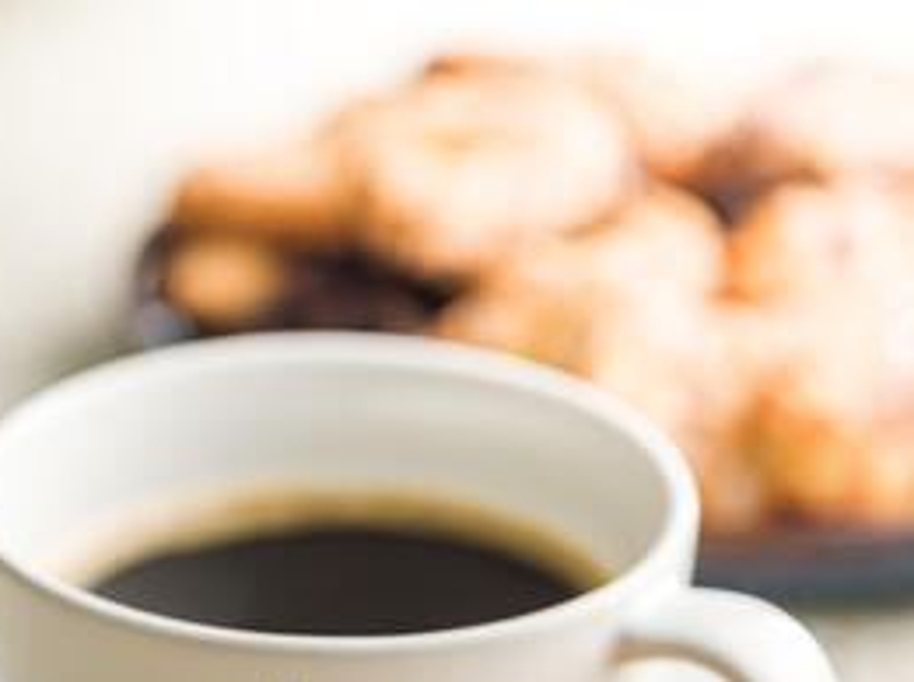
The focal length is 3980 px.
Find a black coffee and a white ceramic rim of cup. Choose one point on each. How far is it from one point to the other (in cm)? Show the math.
Black coffee: at (344, 578), depth ≈ 53.8 cm
White ceramic rim of cup: at (344, 354), depth ≈ 55.1 cm
Gap across the image ≈ 3.2 cm
Depth gap = 55.1 - 53.8 = 1.3 cm
Straight-line distance = sqrt(gap across the image^2 + depth gap^2) = sqrt(3.2^2 + 1.3^2) = 3.5 cm
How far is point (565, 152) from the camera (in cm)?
69.4
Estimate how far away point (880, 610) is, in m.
0.62
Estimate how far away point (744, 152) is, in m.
0.71
